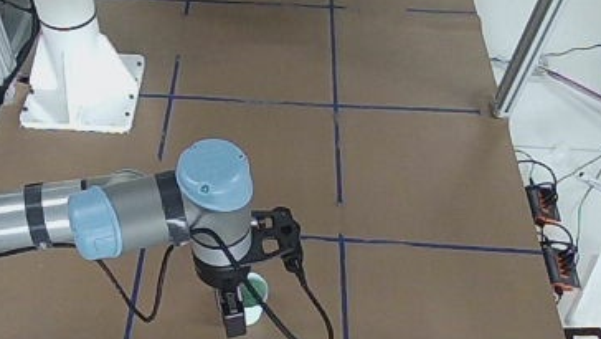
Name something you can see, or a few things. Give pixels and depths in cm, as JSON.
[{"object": "white mounting column", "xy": [75, 78], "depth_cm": 135.9}]
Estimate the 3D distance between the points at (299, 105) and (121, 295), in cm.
64.9
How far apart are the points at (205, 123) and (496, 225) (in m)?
0.676
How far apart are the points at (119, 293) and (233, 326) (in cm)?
42.7
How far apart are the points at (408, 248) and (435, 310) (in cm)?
14.2
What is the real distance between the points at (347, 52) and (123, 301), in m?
0.904
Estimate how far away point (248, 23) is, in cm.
165.0
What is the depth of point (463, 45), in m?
1.604
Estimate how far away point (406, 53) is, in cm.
157.7
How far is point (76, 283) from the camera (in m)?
1.179
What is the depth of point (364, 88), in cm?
150.3
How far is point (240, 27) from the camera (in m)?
1.642
